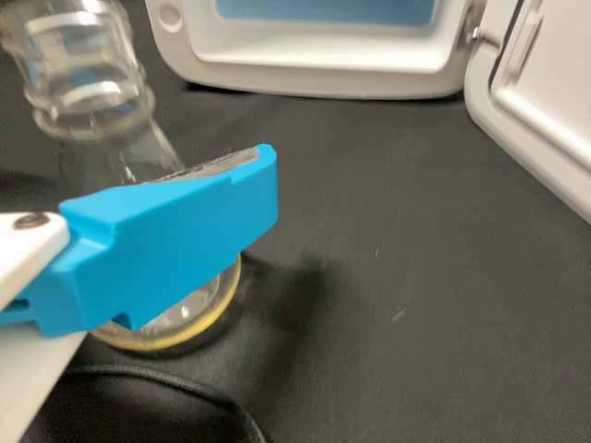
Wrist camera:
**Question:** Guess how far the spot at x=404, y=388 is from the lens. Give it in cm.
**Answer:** 18.8 centimetres

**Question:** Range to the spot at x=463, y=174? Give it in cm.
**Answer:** 31.0 centimetres

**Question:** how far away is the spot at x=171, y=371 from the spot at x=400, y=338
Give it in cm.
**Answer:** 11.3 centimetres

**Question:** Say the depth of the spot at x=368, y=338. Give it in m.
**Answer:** 0.206 metres

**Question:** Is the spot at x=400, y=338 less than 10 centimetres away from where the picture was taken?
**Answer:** nope

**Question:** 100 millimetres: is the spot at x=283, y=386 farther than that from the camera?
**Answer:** yep

